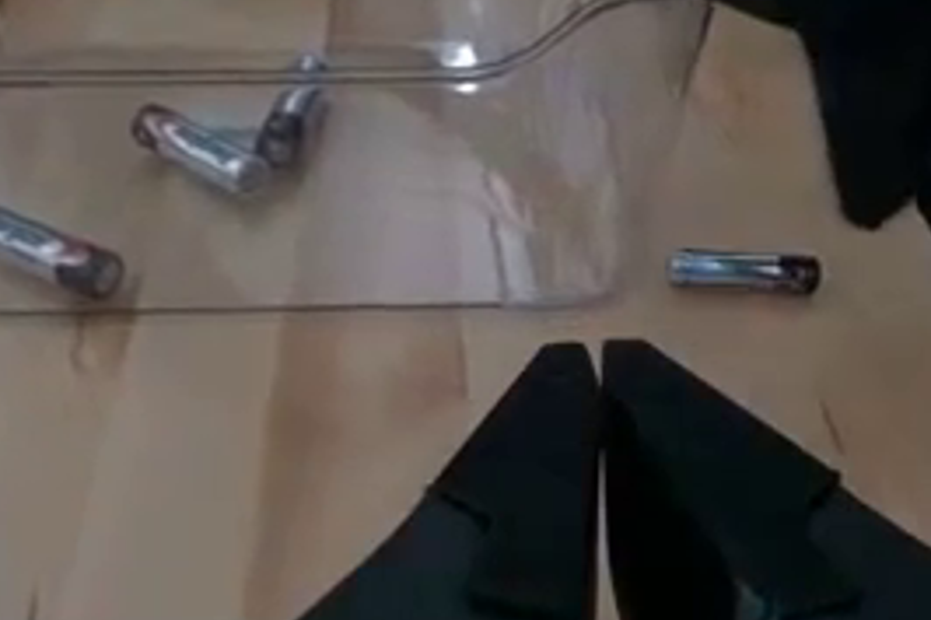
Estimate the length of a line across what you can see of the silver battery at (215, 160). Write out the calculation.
True span ≈ 3.7 cm
Edges: (133, 119), (265, 185)
Apparent span = √((265 - 133)² + (185 - 119)²) = 148 px
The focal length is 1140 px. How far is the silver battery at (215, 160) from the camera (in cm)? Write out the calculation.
Distance = focal length × true span / apparent span = 1140 × 3.7 / 148 = 28.5 cm
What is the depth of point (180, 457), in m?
0.28
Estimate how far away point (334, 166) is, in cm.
28.6
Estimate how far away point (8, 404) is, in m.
0.29
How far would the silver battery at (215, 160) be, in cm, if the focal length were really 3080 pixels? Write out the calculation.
Distance = focal length × true span / apparent span = 3080 × 3.7 / 148 = 77.0 cm
